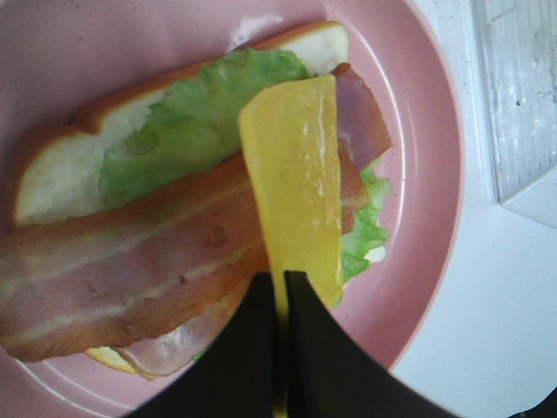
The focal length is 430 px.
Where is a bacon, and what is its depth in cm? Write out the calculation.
Location: (115, 278)
Edges: (108, 212), (150, 337)
Size in the image = √((150 - 108)² + (337 - 212)²) = 132 px
Physical size ≈ 4.3 cm
Depth = focal length × physical size / size in the image = 430 × 4.3 / 132 = 14.0 cm
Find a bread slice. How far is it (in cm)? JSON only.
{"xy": [57, 161], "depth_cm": 12.4}
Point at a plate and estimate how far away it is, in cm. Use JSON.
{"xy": [68, 51], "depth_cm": 13.2}
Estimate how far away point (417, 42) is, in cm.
17.7
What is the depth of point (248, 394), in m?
0.064
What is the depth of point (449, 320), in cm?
27.9
